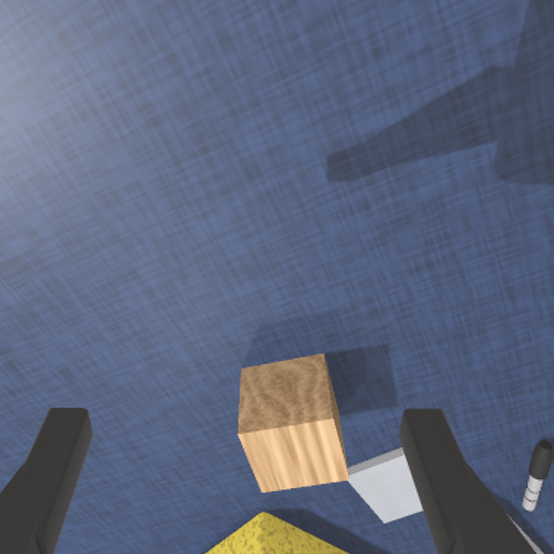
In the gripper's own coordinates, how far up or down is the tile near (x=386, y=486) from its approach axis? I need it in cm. 15.2 centimetres down.
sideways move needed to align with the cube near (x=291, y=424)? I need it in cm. 1.9 centimetres right.
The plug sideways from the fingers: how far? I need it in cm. 15.3 centimetres right.
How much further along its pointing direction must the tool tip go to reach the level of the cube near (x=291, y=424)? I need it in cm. 6.9 centimetres.
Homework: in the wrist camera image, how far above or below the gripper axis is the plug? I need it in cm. 13.3 centimetres down.
